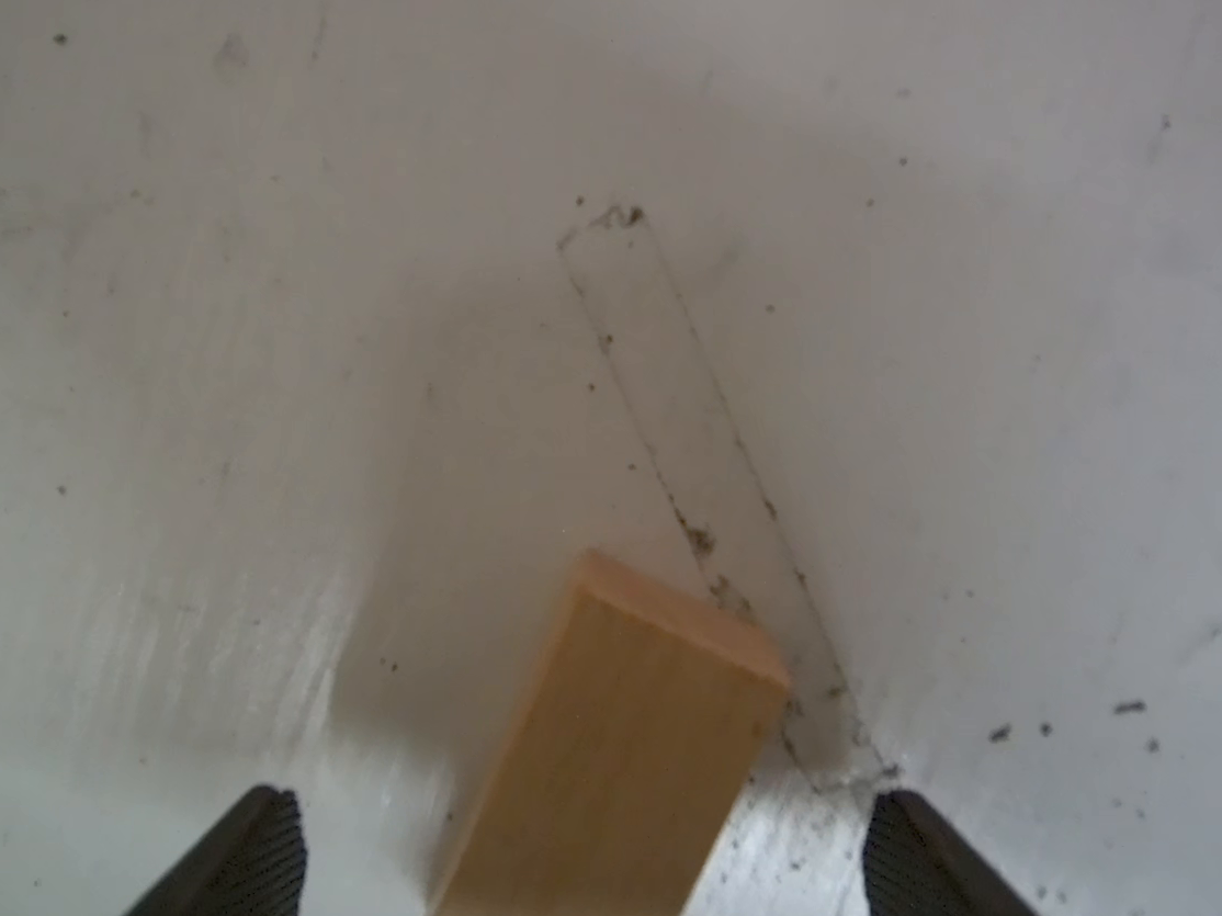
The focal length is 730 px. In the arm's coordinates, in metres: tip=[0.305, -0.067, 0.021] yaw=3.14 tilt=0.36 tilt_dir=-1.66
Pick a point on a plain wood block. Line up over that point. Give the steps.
Plain wood block: pixel (652, 702)
Where the gripper would land: (588, 824)
Offset right in the image ≈ 0.007 m
Offset up in the image ≈ 0.019 m
Image right, in the arm's axes = (cos(yaw), sin(yaw)) = (cos(3.14), sin(3.14)) = (-1.000, 0.002)
Image up, in the arm's axes = (-sin(yaw), cos(yaw)) = (-0.002, -1.000)
Move = offset right × image right + offset up × image up = 0.007 × (-1.000, 0.002) + 0.019 × (-0.002, -1.000) = (-0.007, -0.019) m
Target = tip + move = (0.305, -0.067) + (-0.007, -0.019) = (0.298, -0.086) m
Length of the move = √((-0.007)² + (-0.019)²) = 0.02025 m
Lined up before the move (within 0.02 m)? 0.02025 ≥ 0.02, so no
